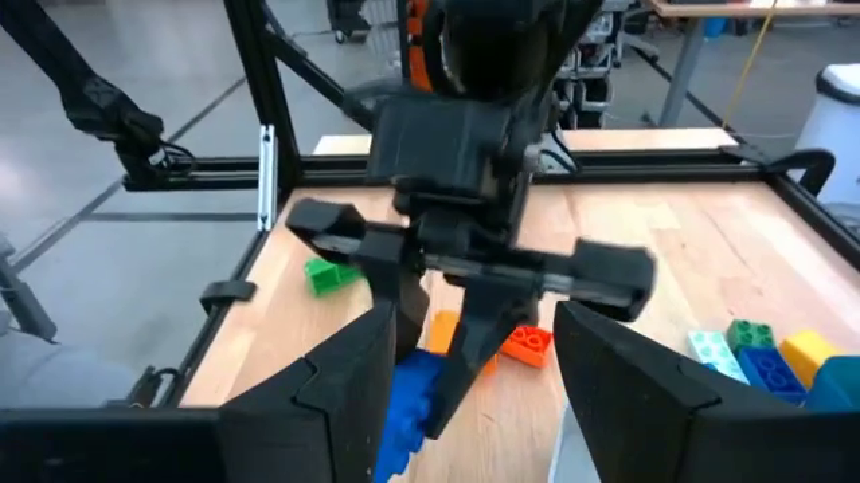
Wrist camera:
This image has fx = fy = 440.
Scanning sideways across the image, starting from which edge, left or right, would the yellow brick at (804, 349) turn up sooner? Format: JSON Answer: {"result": "right"}
Would the green brick at (750, 334) have to move rightward in the picture to reach its centre? Format: JSON Answer: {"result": "no"}
Swinging the camera to the right, is the green brick at (750, 334) lost from view earlier or later than the middle of the current shot? Format: JSON Answer: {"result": "later"}
